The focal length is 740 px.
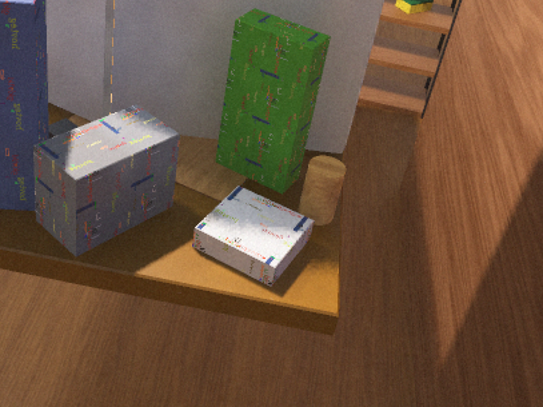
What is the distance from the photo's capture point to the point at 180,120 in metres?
0.787

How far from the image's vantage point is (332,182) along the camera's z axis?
2.261 feet

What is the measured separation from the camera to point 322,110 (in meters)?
0.784

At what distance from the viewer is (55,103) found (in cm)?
79.9

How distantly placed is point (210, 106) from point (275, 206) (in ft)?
0.493

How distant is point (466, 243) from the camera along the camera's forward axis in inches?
55.79

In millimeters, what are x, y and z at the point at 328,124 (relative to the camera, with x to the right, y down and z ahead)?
(61, -85, 796)

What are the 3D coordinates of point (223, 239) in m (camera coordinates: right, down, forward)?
(-0.042, 0.031, 0.647)

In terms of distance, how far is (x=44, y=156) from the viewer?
0.601 m

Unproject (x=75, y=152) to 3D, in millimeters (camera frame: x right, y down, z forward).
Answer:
(-164, -42, 607)

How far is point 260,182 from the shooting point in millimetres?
751

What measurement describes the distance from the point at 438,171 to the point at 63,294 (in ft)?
2.941

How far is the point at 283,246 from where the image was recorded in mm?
653

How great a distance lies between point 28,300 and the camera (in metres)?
1.598
